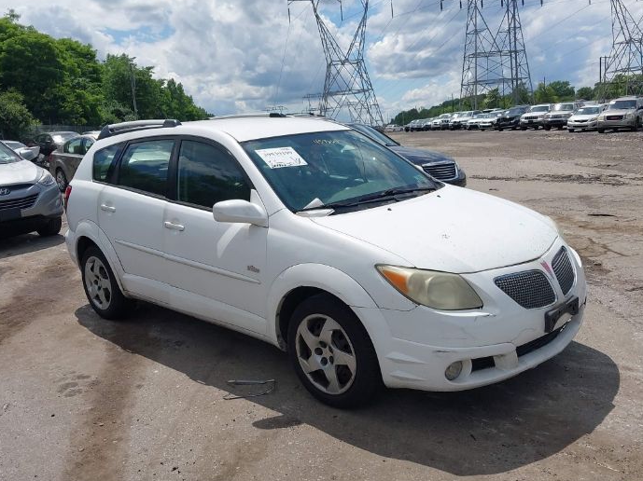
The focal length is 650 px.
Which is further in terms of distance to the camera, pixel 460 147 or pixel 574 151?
pixel 460 147

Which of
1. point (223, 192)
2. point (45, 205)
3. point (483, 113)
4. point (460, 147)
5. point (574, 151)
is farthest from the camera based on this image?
point (483, 113)

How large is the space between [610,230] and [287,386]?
5777mm

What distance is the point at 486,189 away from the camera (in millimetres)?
13113

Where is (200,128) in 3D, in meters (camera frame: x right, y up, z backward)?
(-0.93, 0.86, -5.00)

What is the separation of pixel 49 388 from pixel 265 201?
210 centimetres

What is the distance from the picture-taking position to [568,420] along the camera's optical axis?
3.64 m

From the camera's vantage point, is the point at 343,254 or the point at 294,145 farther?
the point at 294,145

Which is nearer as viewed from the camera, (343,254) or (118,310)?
(343,254)

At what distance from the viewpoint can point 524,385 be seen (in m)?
4.11

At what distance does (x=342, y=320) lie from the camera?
146 inches

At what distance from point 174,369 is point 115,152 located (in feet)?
7.06

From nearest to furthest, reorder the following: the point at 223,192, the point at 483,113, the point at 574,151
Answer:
the point at 223,192 < the point at 574,151 < the point at 483,113

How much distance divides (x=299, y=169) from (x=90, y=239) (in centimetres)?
234

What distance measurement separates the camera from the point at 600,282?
615 cm

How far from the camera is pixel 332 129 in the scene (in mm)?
5259

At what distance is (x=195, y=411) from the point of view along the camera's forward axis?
4122 millimetres

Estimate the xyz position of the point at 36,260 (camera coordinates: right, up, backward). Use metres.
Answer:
(-3.96, -0.28, -9.06)

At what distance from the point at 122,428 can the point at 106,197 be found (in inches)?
92.9

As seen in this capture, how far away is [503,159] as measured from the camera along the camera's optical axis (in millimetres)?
20557

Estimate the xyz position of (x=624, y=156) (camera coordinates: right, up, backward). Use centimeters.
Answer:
(903, 251, -1920)

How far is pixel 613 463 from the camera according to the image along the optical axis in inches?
126

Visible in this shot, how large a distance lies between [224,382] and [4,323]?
2973mm
